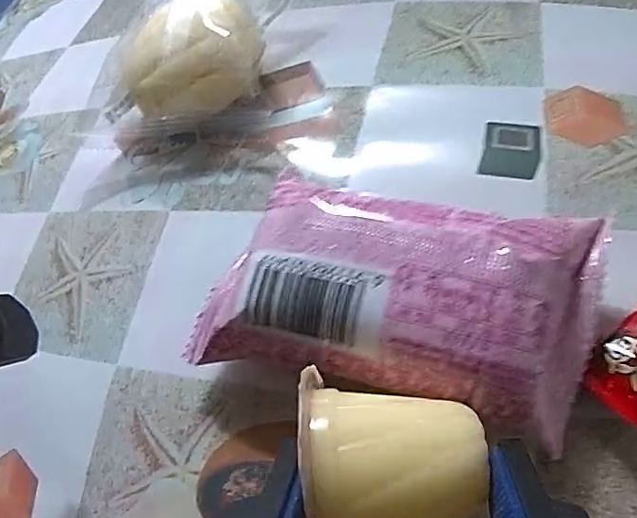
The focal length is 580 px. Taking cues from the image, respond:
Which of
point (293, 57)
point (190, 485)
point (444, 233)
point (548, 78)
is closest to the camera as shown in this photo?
point (444, 233)

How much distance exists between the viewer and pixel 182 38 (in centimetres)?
20.7

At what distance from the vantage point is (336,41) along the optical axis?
0.806 feet

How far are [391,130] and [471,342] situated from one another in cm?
10.4

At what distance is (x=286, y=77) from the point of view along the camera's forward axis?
24.0 centimetres

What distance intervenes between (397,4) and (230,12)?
8.4 cm

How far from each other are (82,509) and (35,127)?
0.201 metres

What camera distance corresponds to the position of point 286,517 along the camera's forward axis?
0.303 feet

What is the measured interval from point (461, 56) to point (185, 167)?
0.392 ft

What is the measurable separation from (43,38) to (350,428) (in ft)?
1.124

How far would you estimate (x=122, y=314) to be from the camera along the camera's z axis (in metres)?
0.196

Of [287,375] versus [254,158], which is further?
[254,158]

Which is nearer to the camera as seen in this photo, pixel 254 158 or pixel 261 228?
pixel 261 228

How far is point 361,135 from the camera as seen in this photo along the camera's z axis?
0.690 feet

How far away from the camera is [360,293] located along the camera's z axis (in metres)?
0.137

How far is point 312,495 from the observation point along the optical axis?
0.106 meters

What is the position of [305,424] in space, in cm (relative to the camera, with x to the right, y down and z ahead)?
(-0.3, 3.3, 11.4)

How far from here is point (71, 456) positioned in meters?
0.172

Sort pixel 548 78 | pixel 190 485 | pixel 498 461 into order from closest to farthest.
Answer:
pixel 498 461, pixel 190 485, pixel 548 78

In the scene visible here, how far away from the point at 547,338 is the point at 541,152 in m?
0.086

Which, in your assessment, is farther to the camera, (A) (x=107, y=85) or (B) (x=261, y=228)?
(A) (x=107, y=85)

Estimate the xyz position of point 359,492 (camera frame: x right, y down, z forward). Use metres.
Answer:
(0.007, 0.046, 0.108)

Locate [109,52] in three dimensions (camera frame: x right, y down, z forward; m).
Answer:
(-0.119, -0.116, 0.297)
